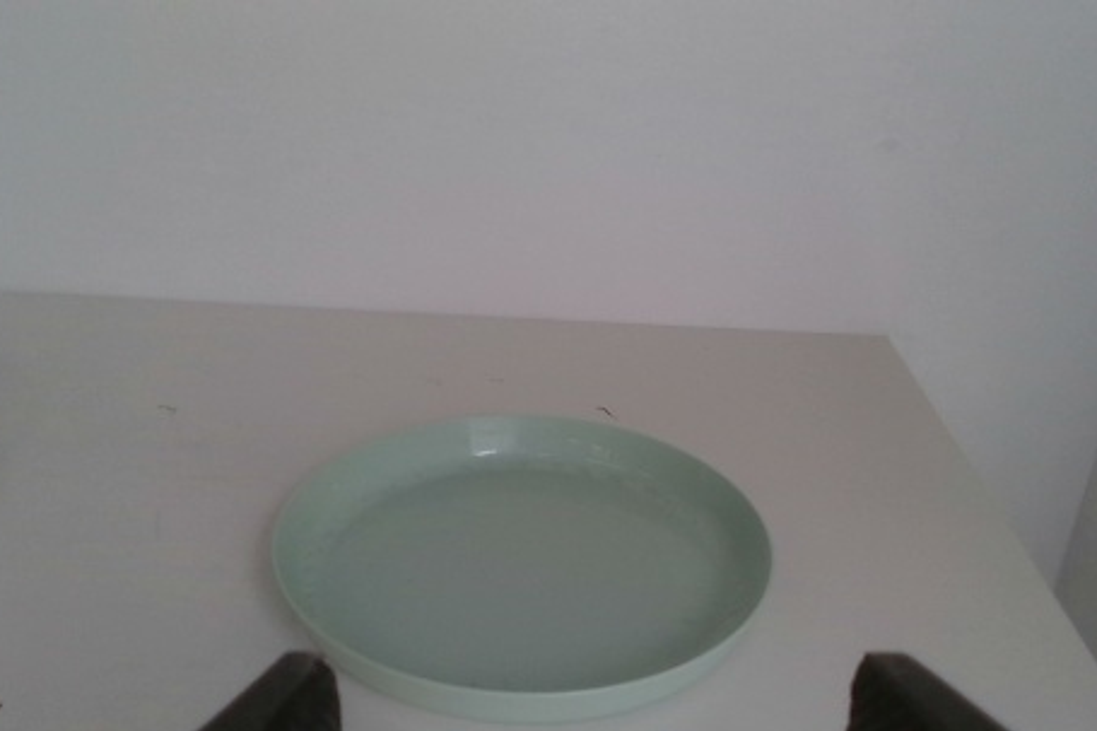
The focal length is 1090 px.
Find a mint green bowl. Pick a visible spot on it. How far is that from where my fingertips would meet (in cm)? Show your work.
Where the fingertips would meet: at (603, 722), depth ~ 11.9 cm
Mint green bowl: at (524, 558), depth ~ 42.8 cm
Forward = object depth - fingertip depth = 42.8 - 11.9 = 30.9 cm
Right of the fingertips ~ -1.4 cm
Down from the fingertips ~ 1.8 cm
Total distance = sqrt(forward**2 + right**2 + down**2) = sqrt(30.9**2 + (-1.4)**2 + 1.8**2) = 31.0 cm
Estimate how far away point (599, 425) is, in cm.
49.2
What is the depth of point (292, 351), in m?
0.595
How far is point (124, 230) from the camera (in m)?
0.633
